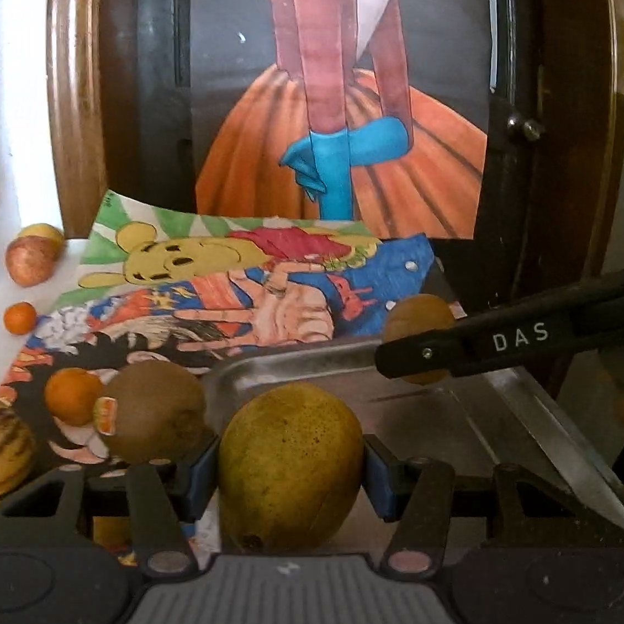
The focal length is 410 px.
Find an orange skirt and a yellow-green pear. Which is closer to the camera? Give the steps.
Orange skirt: at (387, 192), depth ≈ 76.1 cm
Yellow-green pear: at (292, 463), depth ≈ 11.3 cm
Depths: 11.3 < 76.1
Closer: yellow-green pear
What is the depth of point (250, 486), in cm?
11.2
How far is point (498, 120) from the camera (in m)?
0.697
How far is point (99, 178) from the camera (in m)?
0.479
